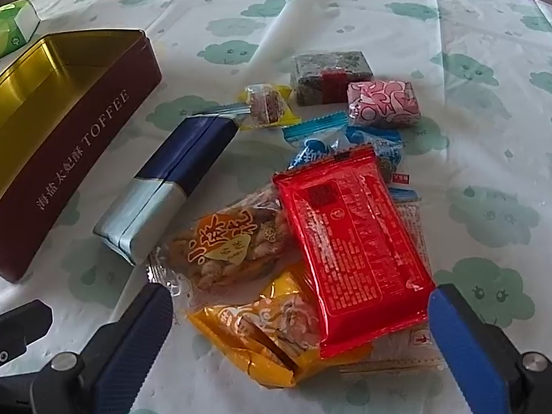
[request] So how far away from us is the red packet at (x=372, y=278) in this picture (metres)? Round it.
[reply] 0.16 metres
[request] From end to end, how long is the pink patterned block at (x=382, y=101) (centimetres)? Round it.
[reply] 5 centimetres
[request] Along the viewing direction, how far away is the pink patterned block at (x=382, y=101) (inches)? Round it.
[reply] 10 inches
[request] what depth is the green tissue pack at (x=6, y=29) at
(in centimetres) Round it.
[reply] 39 centimetres
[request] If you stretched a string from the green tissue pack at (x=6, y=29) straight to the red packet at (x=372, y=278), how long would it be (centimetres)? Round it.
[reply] 61 centimetres
